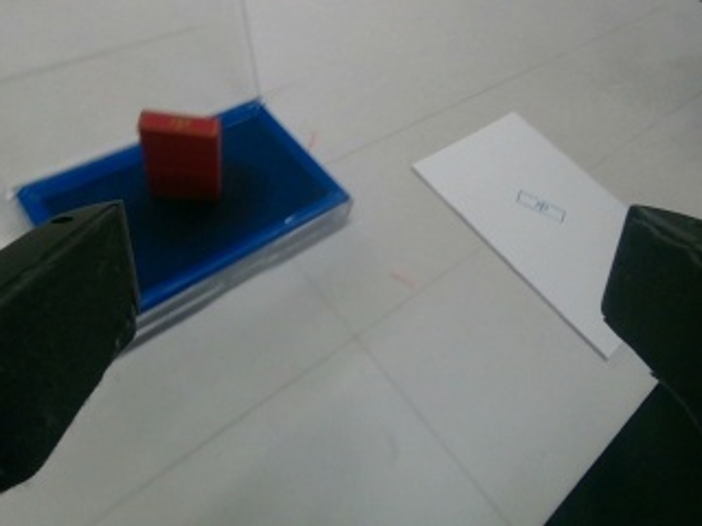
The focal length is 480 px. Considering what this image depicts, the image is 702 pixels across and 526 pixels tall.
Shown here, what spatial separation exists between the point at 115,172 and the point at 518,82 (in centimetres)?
29.0

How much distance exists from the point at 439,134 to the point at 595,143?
118 millimetres

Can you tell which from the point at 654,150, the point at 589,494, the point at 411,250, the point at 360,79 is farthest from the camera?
the point at 654,150

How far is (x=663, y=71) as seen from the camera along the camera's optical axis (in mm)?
414

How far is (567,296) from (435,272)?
0.074 metres

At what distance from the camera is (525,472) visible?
0.204 meters

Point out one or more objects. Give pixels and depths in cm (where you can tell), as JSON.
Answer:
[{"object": "blue case", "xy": [312, 189], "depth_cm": 24.5}, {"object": "red block", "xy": [180, 154], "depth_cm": 20.2}, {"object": "paper", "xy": [531, 220], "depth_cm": 28.4}, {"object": "clear lid", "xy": [91, 75]}]

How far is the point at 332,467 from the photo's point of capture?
189mm

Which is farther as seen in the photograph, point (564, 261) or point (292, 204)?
point (564, 261)

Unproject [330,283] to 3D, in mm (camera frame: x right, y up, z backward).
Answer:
(-10, -10, -234)

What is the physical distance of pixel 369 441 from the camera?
197mm

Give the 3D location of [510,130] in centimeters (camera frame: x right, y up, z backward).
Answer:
(10.8, 9.1, -32.7)

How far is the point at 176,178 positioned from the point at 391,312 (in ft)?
0.388

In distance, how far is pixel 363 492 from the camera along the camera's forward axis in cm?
18.6

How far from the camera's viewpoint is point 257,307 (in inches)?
8.63

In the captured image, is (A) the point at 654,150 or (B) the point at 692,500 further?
(A) the point at 654,150

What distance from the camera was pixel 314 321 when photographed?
22.1 cm

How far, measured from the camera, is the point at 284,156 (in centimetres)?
25.3
